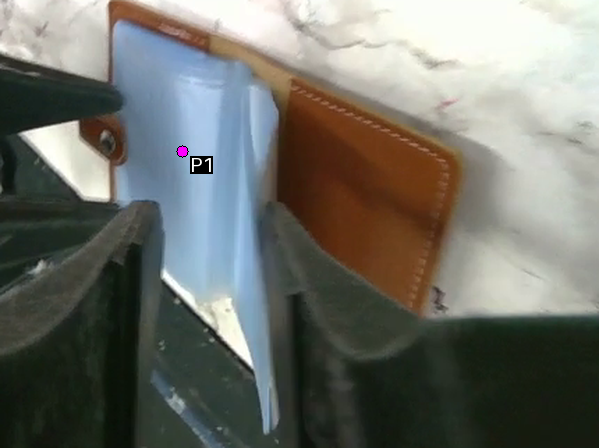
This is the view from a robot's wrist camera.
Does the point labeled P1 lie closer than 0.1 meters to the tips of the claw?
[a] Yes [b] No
a
